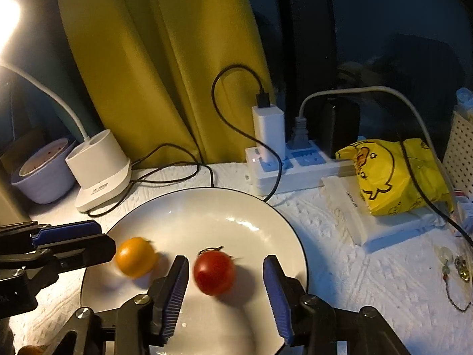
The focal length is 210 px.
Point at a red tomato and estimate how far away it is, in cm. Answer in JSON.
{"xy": [214, 273], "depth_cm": 13.4}
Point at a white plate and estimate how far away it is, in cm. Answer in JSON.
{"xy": [272, 228], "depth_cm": 16.2}
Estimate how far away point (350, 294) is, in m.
0.13
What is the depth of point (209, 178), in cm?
27.0
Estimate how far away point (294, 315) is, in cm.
7.0
